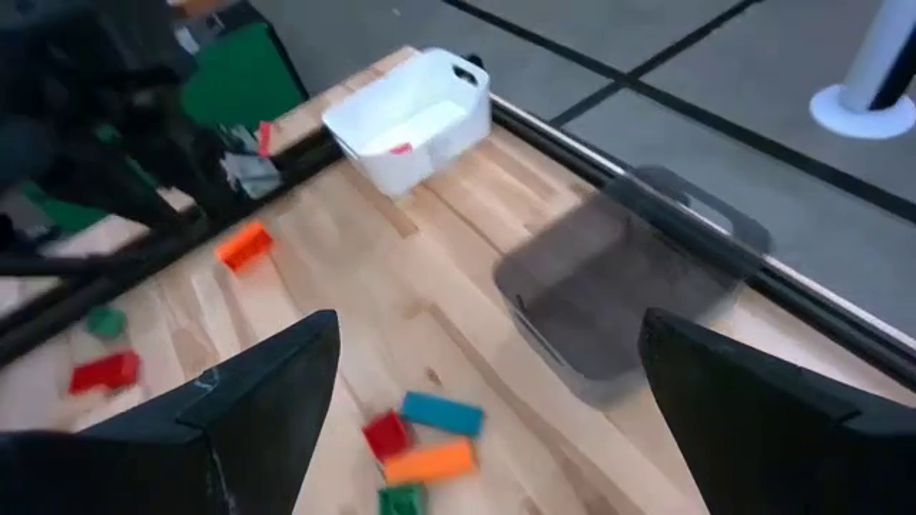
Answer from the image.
With respect to the blue block located at 427,409, what is the relative position of the red cube located at 387,434 along the camera's left/right, up/down and forward/back axes? Report lengths in cm. Count left and down and forward as positive.
[3.3, 1.7, -1.3]
Does a leftward translation of the gripper move it away from the orange bar located at 424,465? Answer yes or no.
No
